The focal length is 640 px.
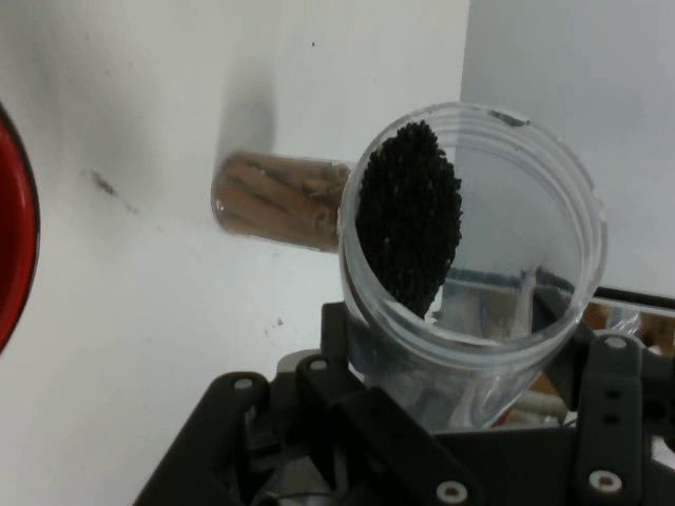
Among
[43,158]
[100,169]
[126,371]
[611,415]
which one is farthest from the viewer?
[126,371]

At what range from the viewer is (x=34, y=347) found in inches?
13.39

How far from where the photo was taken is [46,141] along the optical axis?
1.077ft

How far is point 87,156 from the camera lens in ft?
1.15

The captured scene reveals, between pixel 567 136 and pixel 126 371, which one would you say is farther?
pixel 567 136

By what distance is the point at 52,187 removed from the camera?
335 millimetres

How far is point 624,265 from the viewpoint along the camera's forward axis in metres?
1.11

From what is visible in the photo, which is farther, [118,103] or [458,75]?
[458,75]

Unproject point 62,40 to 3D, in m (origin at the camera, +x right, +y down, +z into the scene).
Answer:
(-0.140, -0.108, 0.327)

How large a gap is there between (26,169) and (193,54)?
0.18m

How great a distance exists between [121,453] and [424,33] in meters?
0.53

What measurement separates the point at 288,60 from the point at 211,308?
0.20 metres

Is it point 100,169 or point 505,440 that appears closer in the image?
point 505,440

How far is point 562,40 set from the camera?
0.93 metres

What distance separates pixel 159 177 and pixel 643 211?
879 mm

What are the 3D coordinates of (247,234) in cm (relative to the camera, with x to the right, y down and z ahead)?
(-6.4, -1.3, 44.8)

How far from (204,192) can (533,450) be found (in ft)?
1.17

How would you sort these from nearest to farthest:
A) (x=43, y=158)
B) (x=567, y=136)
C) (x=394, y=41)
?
(x=43, y=158) < (x=394, y=41) < (x=567, y=136)

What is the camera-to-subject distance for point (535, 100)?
1019mm

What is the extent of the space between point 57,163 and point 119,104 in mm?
52

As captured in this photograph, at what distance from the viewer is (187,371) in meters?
0.45

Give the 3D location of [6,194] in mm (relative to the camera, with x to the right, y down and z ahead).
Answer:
(-132, -23, 256)

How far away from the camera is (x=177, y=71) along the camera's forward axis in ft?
1.31
